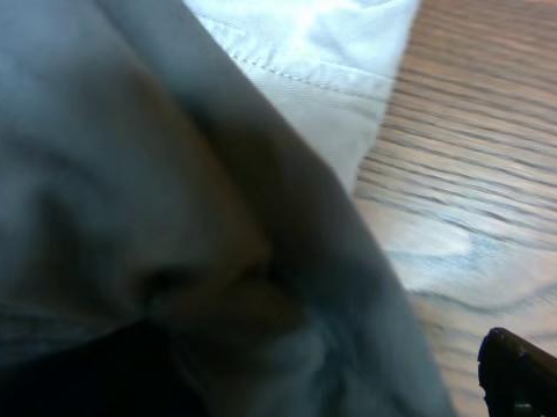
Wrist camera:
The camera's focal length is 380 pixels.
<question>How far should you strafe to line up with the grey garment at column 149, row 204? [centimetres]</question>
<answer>left: 6.5 centimeters</answer>
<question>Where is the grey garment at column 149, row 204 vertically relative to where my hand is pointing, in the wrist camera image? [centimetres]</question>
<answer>up: 1.1 centimeters</answer>
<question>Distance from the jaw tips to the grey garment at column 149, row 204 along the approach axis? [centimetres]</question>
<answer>5.8 centimeters</answer>
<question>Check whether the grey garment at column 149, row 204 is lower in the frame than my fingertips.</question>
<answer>no</answer>
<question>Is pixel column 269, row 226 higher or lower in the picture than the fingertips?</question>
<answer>higher</answer>
